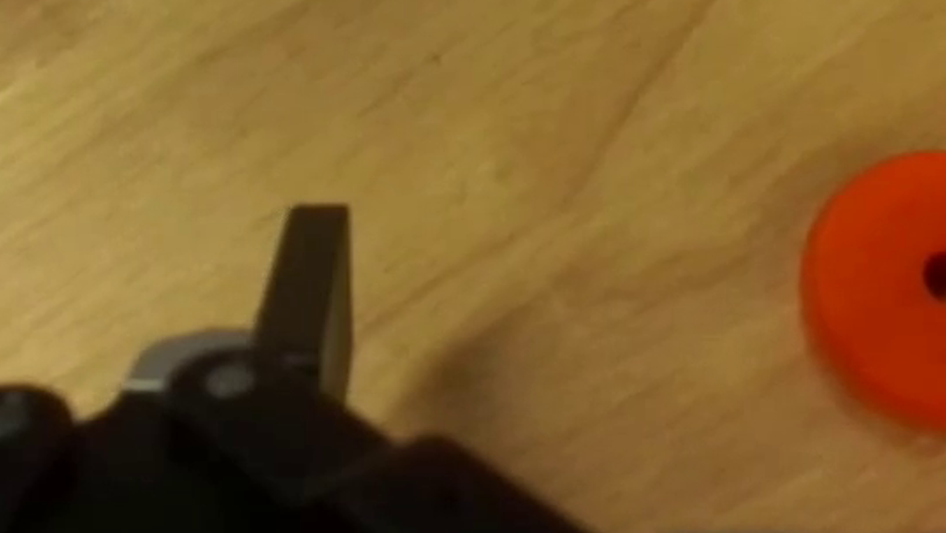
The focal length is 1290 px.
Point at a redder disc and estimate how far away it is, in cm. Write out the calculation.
Position in the image: (925, 243)
Opposite edges: (922, 426), (932, 152)
Size in pixels = √((932 − 922)² + (426 − 152)²) = 274 px
Actual size ≈ 3.7 cm
Distance from the camera = focal length × actual size ÷ size in pixels = 1290 × 3.7 ÷ 274 = 17.4 cm
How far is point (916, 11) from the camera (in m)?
0.193
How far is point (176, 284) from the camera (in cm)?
18.8
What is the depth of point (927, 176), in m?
0.175
